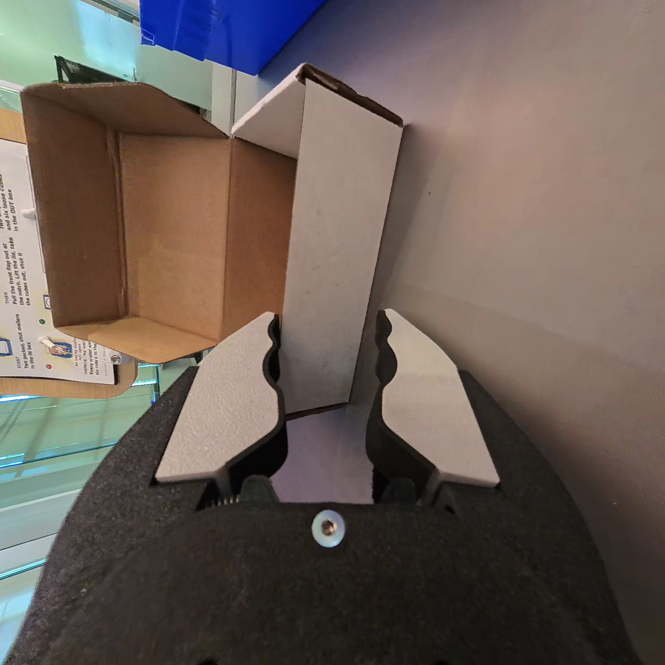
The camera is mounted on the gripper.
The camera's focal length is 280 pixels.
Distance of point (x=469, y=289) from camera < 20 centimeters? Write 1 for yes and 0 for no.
1
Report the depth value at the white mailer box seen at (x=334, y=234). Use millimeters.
127 millimeters
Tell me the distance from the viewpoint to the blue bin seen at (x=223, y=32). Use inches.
8.9 inches
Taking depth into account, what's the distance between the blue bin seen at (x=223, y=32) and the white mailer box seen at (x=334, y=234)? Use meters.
0.239 meters
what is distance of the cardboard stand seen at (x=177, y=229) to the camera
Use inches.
8.3 inches
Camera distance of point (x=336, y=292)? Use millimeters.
140 millimeters
